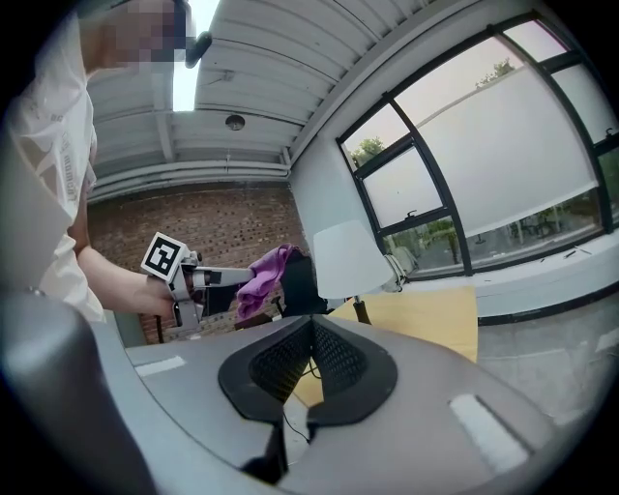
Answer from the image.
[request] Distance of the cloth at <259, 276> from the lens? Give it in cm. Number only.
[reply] 25.2
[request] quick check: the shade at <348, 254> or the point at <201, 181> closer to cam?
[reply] shade at <348, 254>
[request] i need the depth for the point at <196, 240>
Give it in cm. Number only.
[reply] 164.7
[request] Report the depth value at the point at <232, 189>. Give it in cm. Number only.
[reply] 206.1
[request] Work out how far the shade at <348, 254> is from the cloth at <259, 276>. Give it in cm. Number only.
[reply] 19.7
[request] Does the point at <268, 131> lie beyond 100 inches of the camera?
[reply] No
